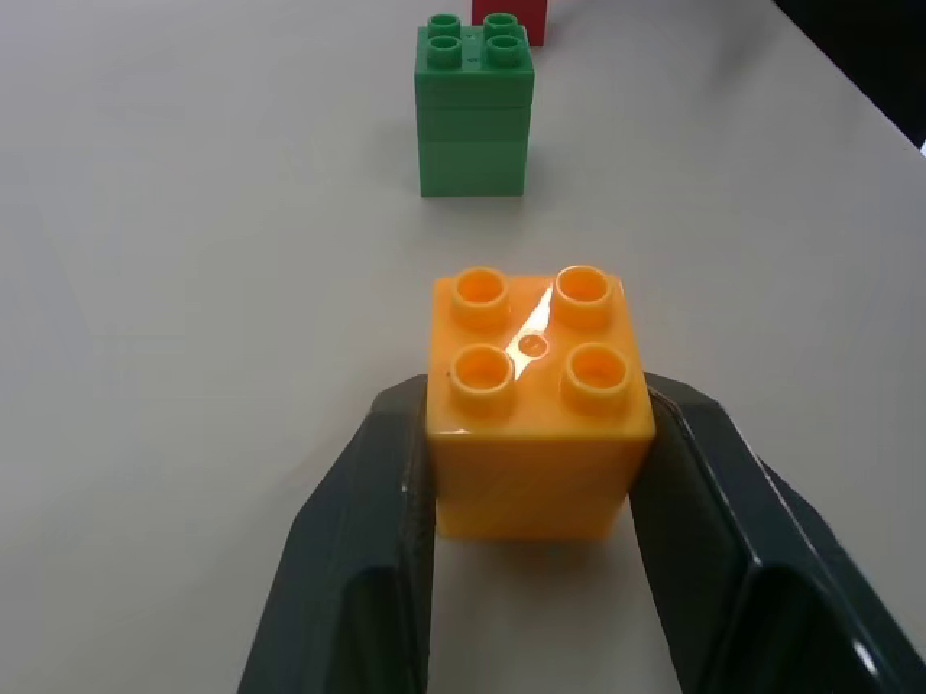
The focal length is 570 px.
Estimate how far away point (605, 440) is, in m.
0.076
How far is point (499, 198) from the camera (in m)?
0.174
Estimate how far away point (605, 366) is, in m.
0.080
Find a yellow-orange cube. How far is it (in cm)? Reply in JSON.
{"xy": [541, 427], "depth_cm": 7.7}
